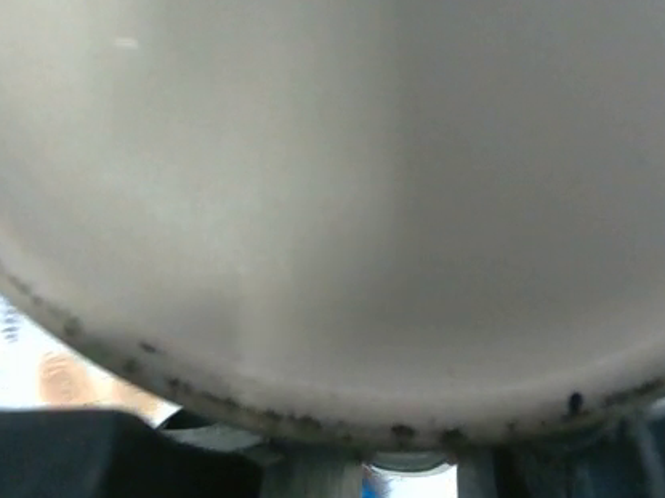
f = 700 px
Identify whichever of the spot at pixel (24, 420) and the spot at pixel (359, 101) lies farther from the camera.
a. the spot at pixel (24, 420)
b. the spot at pixel (359, 101)
b
For this image, determine the depth of the spot at pixel (361, 298).
a. 0.14 m
b. 0.07 m
b
Tell me the distance between the spot at pixel (627, 393) and the spot at pixel (359, 101).
a. 0.04 m
b. 0.02 m
c. 0.01 m
a
Camera distance of the spot at pixel (544, 197)?
a. 0.11 m
b. 0.17 m
c. 0.07 m
c
Give me the range from the camera to the spot at pixel (24, 250).
a. 0.07 m
b. 0.03 m
a
camera to the spot at pixel (627, 393) distance pls
a. 0.02 m
b. 0.06 m
c. 0.03 m
d. 0.01 m
b
How far from the camera would you say the spot at pixel (274, 205) is?
a. 0.15 m
b. 0.07 m
c. 0.03 m
d. 0.02 m
b
